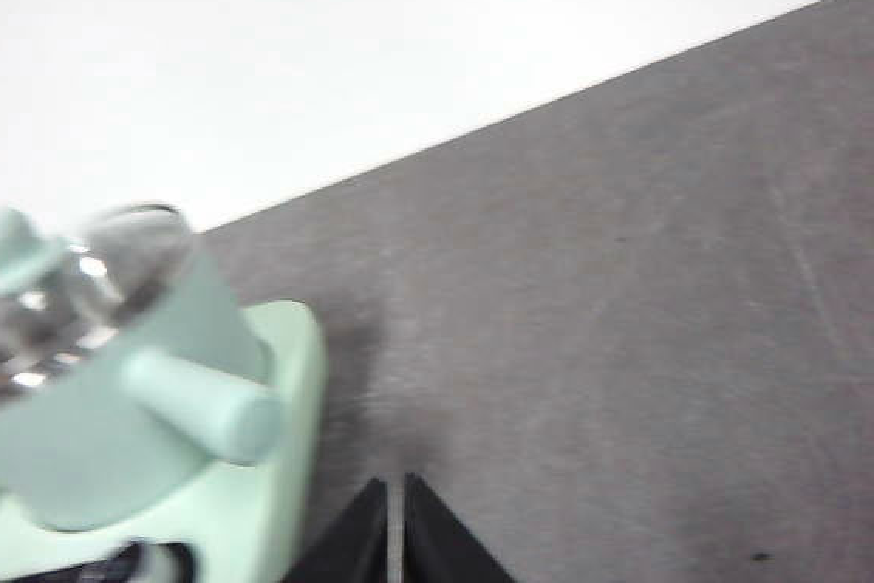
1. How far do the fingertips need to slide left or right to match up with the lid?
1. 157 millimeters left 2. 157 millimeters right
1
2. Going 110 millimeters along the direction the fingers point: short of the lid still?
1. Yes 2. No
1
